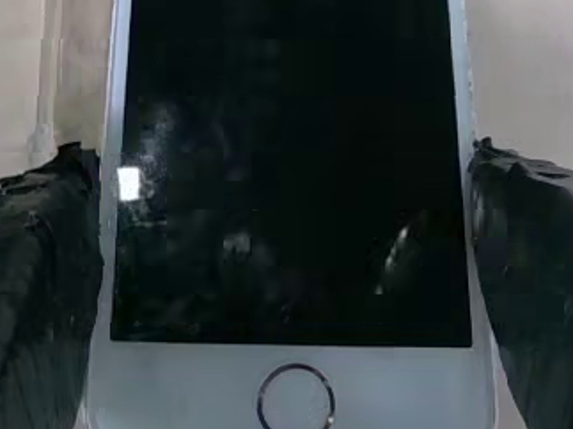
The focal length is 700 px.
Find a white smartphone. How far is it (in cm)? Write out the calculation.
Location: (290, 80)
Edge pixels: (106, 94), (472, 119)
Size in the image = √((472 - 106)² + (119 - 94)²) = 367 px
Real size ≈ 5.5 cm
Distance from the camera = focal length · real size / size in the image = 700 · 5.5 / 367 = 10.5 cm
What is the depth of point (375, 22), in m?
0.108
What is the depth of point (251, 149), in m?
0.101
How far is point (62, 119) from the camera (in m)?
0.113
